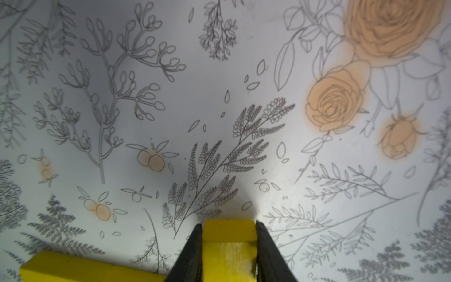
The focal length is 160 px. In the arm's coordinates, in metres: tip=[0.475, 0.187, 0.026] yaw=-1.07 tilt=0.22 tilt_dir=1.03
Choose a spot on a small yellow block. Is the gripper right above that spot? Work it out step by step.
Small yellow block: pixel (229, 237)
Going straight down, the gripper lands at: (228, 232)
Error right in the picture ≈ 0.002 m
Error up in the picture ≈ 0.007 m, ignoring height (the point only appears below the landing spot because of the viewpoint)
Picture right, in the arm's axes = (cos(yaw), sin(yaw)) = (cos(-1.07), sin(-1.07)) = (0.480, -0.877)
Picture up, in the arm's axes = (-sin(yaw), cos(yaw)) = (0.877, 0.480)
Move = error right × picture right + error up × picture up = 0.002 × (0.480, -0.877) + 0.007 × (0.877, 0.480) = (0.007, 0.002) m
Target = tip + move = (0.475, 0.187) + (0.007, 0.002) = (0.482, 0.189) m
Distance to move = √(0.007² + 0.002²) = 0.007 m
Lined up (within 0.02 m)? 0.007 < 0.02, so yes
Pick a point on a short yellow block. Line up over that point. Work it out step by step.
Short yellow block: pixel (50, 266)
Going straight down, the gripper lands at: (228, 232)
Error right in the picture ≈ -0.136 m
Error up in the picture ≈ -0.044 m
Picture right, in the arm's axes = (cos(yaw), sin(yaw)) = (cos(-1.07), sin(-1.07)) = (0.480, -0.877)
Picture up, in the arm's axes = (-sin(yaw), cos(yaw)) = (0.877, 0.480)
Move = error right × picture right + error up × picture up = -0.136 × (0.480, -0.877) + (-0.044) × (0.877, 0.480) = (-0.104, 0.098) m
Target = tip + move = (0.475, 0.187) + (-0.104, 0.098) = (0.371, 0.285) m
Distance to move = √((-0.104)² + 0.098²) = 0.143 m
Lined up before the move (within 0.02 m)? 0.143 ≥ 0.02, so no
